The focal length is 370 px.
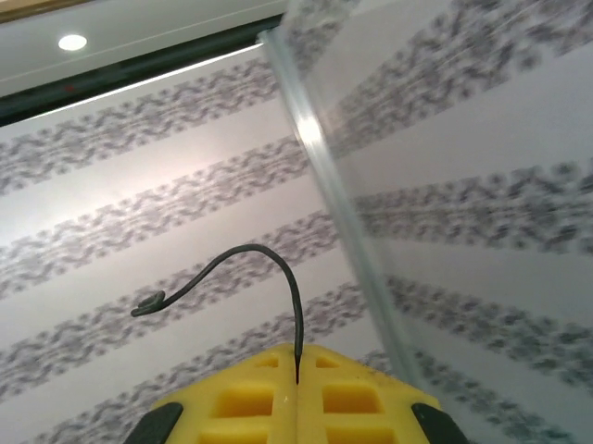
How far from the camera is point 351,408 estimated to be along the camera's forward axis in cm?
7.4

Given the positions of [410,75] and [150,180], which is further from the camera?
[150,180]

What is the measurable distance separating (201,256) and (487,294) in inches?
15.85

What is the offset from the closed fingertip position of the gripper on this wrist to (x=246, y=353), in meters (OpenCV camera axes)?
(-0.083, 0.174, 0.500)

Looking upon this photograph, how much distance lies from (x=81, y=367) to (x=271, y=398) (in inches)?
23.07

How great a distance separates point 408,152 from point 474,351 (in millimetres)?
258

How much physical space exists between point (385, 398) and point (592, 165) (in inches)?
9.69

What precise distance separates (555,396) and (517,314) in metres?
0.087

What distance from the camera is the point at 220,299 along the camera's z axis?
1.914 ft

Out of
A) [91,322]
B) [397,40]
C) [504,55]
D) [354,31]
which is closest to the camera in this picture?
[504,55]

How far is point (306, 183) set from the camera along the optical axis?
614mm

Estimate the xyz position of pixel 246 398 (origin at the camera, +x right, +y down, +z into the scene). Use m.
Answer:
(-0.010, 0.035, 0.073)

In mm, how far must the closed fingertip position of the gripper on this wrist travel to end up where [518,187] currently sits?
269

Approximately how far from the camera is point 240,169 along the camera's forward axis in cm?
58.9

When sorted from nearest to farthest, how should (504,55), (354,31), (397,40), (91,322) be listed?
1. (504,55)
2. (397,40)
3. (354,31)
4. (91,322)

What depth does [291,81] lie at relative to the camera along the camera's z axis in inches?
22.82

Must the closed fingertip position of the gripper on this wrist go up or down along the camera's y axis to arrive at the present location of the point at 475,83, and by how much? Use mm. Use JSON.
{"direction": "up", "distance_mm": 147}

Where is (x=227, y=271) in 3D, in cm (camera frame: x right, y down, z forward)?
(-11.1, 7.3, 58.5)

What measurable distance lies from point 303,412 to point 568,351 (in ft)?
1.139

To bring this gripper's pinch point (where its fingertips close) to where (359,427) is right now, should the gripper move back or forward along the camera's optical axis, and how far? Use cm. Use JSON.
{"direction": "back", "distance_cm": 3.5}

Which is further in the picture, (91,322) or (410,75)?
(91,322)

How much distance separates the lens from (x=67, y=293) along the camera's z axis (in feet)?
1.735

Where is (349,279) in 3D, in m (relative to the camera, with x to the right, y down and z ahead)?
(0.092, 0.094, 0.633)

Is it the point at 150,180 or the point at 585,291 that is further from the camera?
the point at 150,180

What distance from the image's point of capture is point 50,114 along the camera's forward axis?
0.521 m

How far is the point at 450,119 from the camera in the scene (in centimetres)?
32.3

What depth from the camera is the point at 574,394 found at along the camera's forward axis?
0.323 metres
